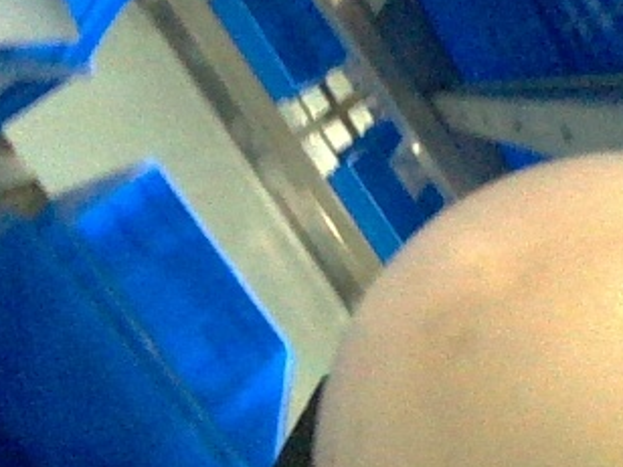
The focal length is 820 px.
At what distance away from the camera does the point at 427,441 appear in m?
0.075

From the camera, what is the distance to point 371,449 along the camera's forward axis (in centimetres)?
7.9

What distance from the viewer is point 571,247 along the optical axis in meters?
0.078

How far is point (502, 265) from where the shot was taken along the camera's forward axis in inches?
3.15

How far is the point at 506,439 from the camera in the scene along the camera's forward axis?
0.233ft

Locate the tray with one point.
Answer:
(176, 288)

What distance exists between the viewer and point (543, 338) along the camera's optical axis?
2.86 inches

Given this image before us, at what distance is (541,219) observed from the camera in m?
0.082

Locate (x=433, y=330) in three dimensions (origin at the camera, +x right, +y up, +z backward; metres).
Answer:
(0.012, -0.009, -0.080)

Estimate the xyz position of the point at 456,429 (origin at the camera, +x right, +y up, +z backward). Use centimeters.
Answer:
(1.3, -1.8, -7.4)

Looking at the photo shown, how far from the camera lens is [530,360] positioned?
72 mm
